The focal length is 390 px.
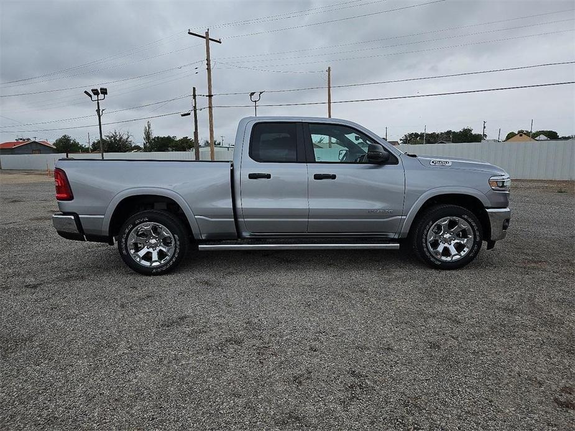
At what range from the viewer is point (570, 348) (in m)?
3.01

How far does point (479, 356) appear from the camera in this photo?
2908mm

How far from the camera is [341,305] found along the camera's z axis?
386 cm

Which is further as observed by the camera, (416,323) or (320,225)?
(320,225)

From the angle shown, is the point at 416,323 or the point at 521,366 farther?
the point at 416,323

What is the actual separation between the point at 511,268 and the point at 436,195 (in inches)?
56.1

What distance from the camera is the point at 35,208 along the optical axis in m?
11.4

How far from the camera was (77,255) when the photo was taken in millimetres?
5914

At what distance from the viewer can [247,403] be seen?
7.80ft

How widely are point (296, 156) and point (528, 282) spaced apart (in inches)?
121

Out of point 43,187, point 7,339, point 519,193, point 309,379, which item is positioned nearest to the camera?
point 309,379

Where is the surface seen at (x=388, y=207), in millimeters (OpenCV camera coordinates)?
(1237, -95, 4828)

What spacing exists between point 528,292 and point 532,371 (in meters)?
1.74

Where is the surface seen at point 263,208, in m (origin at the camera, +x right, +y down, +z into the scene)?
(-0.28, -0.08, 4.74)

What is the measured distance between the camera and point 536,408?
7.61 feet

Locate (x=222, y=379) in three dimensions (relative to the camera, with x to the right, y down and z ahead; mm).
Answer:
(-432, 1099, 2629)

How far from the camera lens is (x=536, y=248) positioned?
6.09m

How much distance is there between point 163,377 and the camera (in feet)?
8.70

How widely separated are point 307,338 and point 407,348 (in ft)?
2.57

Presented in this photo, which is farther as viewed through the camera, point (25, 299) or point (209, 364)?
point (25, 299)

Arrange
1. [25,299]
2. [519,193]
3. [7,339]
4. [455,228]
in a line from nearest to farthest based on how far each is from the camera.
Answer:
[7,339]
[25,299]
[455,228]
[519,193]

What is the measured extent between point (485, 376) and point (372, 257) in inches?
118

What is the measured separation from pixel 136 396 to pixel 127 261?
8.39 ft
